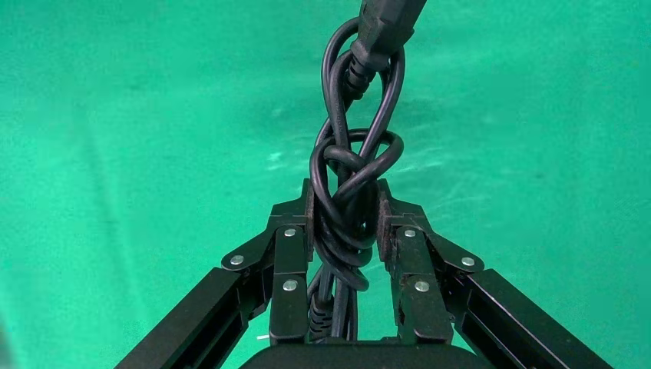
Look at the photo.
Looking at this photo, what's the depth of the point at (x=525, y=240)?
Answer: 24.6 cm
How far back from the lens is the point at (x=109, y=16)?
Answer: 24.9 cm
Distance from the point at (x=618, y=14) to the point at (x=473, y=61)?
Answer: 8.5 cm
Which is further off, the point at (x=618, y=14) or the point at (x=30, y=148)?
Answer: the point at (x=30, y=148)
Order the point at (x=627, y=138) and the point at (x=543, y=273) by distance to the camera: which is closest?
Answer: the point at (x=627, y=138)
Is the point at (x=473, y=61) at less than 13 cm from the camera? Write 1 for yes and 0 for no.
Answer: 0
